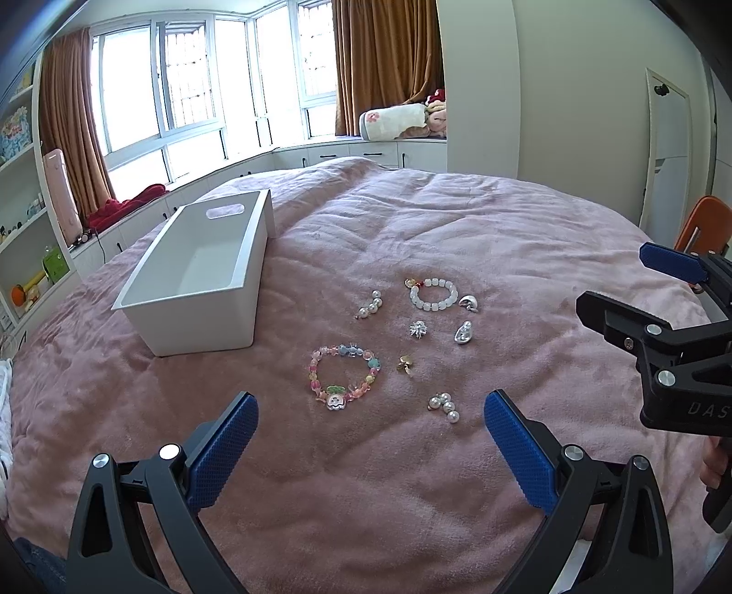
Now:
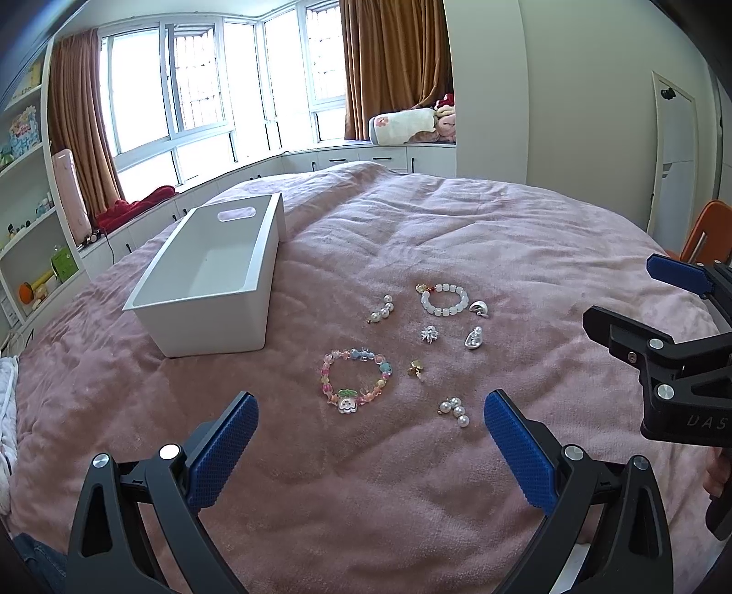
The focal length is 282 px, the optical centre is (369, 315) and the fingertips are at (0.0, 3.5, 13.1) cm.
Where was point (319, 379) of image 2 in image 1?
[307, 376]
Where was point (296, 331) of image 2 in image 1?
[285, 328]
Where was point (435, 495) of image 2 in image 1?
[426, 491]
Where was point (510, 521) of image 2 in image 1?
[503, 517]
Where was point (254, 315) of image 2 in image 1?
[242, 312]
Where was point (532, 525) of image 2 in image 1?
[525, 522]
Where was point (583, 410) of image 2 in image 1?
[575, 405]
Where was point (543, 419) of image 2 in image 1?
[536, 415]
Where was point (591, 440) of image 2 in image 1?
[584, 435]
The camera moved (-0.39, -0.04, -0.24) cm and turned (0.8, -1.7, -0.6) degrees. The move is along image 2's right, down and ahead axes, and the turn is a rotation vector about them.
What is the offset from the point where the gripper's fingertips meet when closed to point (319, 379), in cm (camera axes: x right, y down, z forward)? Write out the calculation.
Match in image 1: (307, 376)
Lens distortion: small
Without the rotation = (307, 376) rotated by (-0.8, 1.7, 0.6) degrees = (315, 379)
Disparity in x = 315 - 319 = -4 px, too small to triangulate
Estimated depth ≈ 28.8 cm
Right of the camera ≈ -5.3 cm
Down from the camera ≈ 6.8 cm
From the fingertips = (right, down, depth) - fingertips = (-5.3, 6.8, 28.8) - (0.0, 3.5, 13.1) = (-5.3, 3.3, 15.7) cm
Between the fingers? no
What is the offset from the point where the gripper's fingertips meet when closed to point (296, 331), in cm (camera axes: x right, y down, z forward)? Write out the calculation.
Match in image 1: (285, 328)
Lens distortion: small
Without the rotation = (285, 328) rotated by (-0.8, 1.7, 0.6) degrees = (294, 331)
Disparity in x = 294 - 296 = -2 px, too small to triangulate
Estimated depth ≈ 34.4 cm
Right of the camera ≈ -9.1 cm
Down from the camera ≈ 2.0 cm
From the fingertips = (right, down, depth) - fingertips = (-9.1, 2.0, 34.4) - (0.0, 3.5, 13.1) = (-9.1, -1.5, 21.3) cm
Between the fingers? no
